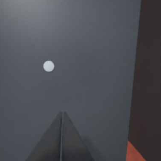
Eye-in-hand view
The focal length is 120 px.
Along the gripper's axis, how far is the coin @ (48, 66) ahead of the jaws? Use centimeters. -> Approximately 10.0 cm
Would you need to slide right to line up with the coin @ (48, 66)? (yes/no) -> No
